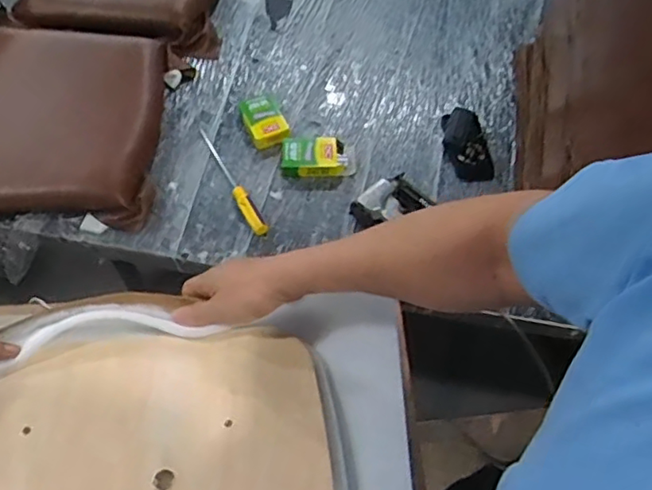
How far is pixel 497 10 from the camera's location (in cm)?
141.9

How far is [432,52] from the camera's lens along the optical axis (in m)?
1.363

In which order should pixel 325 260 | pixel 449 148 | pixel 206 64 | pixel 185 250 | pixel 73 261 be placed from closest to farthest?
pixel 325 260 → pixel 185 250 → pixel 449 148 → pixel 206 64 → pixel 73 261

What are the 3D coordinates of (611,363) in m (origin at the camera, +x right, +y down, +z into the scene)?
(0.139, 0.057, 0.291)

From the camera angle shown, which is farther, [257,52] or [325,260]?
[257,52]

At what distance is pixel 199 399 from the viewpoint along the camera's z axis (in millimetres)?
590

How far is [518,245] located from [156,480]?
384 millimetres

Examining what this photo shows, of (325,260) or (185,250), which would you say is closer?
(325,260)

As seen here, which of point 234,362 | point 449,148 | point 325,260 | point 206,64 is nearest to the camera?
point 325,260

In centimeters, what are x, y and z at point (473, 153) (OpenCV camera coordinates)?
(30.1, -18.6, 122.0)

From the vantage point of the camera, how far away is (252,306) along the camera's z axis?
592 millimetres

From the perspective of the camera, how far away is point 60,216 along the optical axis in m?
1.144

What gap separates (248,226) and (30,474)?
0.649 metres

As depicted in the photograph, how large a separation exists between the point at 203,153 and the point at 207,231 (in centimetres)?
18.7

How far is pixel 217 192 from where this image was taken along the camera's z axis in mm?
1189

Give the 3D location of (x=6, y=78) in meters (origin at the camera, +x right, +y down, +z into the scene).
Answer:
(-0.721, -0.376, 1.352)

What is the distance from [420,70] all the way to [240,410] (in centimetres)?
100.0

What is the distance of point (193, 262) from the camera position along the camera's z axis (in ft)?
3.681

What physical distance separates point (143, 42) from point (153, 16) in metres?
0.080

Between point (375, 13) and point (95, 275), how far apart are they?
3.738 ft

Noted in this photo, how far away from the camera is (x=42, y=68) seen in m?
1.352

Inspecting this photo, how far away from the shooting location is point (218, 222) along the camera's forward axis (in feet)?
3.804

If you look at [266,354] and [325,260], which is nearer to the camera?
[325,260]
